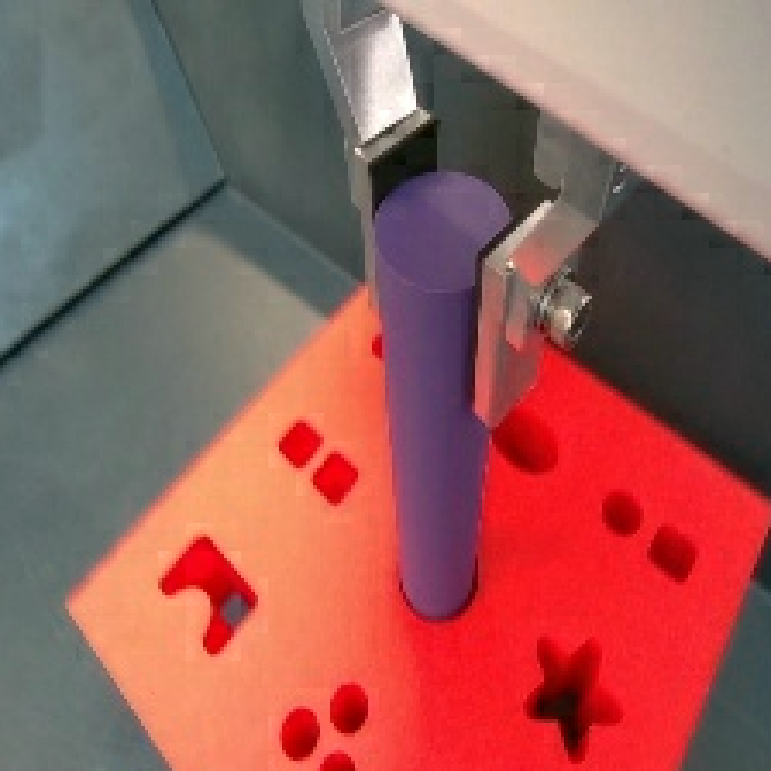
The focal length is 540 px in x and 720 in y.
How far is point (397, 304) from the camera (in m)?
0.123
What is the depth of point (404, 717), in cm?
21.0
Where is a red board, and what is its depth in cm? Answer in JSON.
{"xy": [256, 621], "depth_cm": 23.0}
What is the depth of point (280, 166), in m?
0.396
